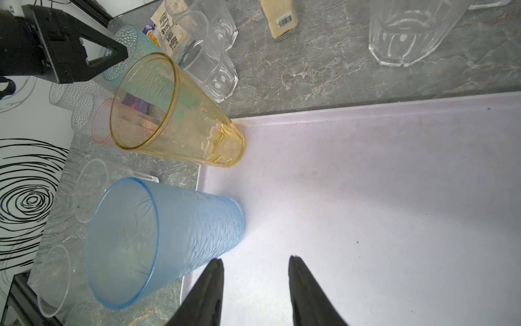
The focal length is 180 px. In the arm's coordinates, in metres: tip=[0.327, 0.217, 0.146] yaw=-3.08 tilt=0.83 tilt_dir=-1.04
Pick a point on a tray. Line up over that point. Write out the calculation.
Tray: pixel (382, 190)
Going straight down, the gripper lands at: (303, 235)
Offset right in the picture ≈ 0.084 m
Offset up in the picture ≈ 0.044 m
Picture right, in the arm's axes = (cos(yaw), sin(yaw)) = (cos(-3.08), sin(-3.08)) = (-0.998, -0.062)
Picture up, in the arm's axes = (-sin(yaw), cos(yaw)) = (0.062, -0.998)
Move = offset right · picture right + offset up · picture up = 0.084 · (-0.998, -0.062) + 0.044 · (0.062, -0.998) = (-0.081, -0.049) m
New position = tip + move = (0.327, 0.217) + (-0.081, -0.049) = (0.246, 0.168) m
Distance to move = √((-0.081)² + (-0.049)²) = 0.095 m
Lined up before the move (within 0.02 m)? 0.095 ≥ 0.02, so no
